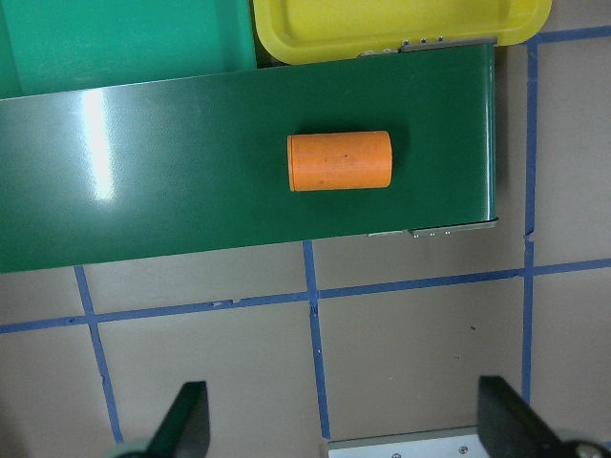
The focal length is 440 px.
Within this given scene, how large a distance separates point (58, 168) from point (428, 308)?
392 mm

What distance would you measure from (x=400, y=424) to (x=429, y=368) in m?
0.08

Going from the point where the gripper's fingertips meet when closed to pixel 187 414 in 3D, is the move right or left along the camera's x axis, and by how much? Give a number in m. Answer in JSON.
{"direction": "left", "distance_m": 0.045}

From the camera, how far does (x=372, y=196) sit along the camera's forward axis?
0.39 meters

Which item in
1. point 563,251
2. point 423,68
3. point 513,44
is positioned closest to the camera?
point 423,68

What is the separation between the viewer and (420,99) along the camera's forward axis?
372mm

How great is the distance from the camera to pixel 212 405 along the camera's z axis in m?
0.52

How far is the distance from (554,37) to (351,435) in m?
0.48

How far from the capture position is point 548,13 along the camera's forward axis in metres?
0.40

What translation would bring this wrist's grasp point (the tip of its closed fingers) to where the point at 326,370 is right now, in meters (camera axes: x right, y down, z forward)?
(0.011, 0.105, 0.350)

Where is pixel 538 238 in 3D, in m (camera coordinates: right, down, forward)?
(0.249, 0.010, 0.477)

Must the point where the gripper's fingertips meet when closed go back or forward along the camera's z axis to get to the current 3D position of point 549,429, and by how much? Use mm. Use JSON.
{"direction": "back", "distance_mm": 47}

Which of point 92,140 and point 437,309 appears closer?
point 92,140

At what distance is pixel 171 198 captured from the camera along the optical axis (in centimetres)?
38.7

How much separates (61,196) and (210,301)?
7.23 inches

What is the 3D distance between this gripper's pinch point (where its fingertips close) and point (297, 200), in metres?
0.24

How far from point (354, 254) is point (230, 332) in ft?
0.54

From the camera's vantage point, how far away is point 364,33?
1.387 ft

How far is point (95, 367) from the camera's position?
504 mm

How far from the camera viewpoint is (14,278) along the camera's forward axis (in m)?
0.48

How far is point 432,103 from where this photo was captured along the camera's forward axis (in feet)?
1.22

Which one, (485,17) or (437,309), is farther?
(437,309)

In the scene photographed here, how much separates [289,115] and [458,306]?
0.28 m

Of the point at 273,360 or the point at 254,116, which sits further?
the point at 273,360

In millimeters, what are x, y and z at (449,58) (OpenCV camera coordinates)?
(116, -140, 364)

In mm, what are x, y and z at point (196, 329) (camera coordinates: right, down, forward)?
(-124, 112, 495)

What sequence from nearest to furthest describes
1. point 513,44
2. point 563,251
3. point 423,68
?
point 423,68, point 513,44, point 563,251
